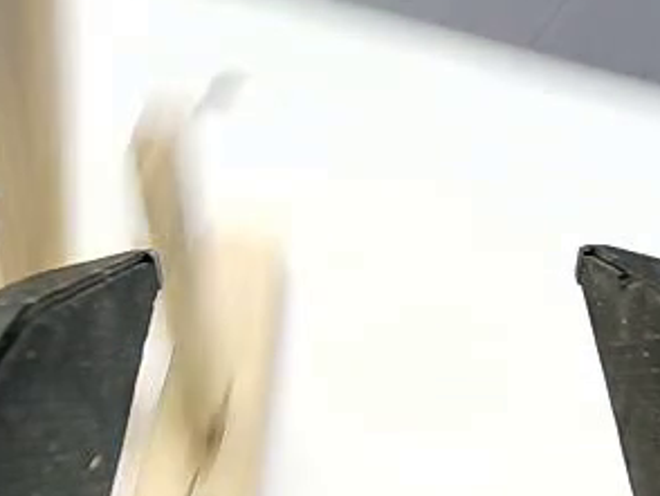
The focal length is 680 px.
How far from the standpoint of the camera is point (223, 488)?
0.663 ft

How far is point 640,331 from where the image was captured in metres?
0.082

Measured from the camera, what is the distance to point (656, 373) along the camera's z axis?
78 millimetres

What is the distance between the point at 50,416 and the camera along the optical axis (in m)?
0.072

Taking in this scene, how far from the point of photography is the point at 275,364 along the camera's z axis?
25.6 centimetres
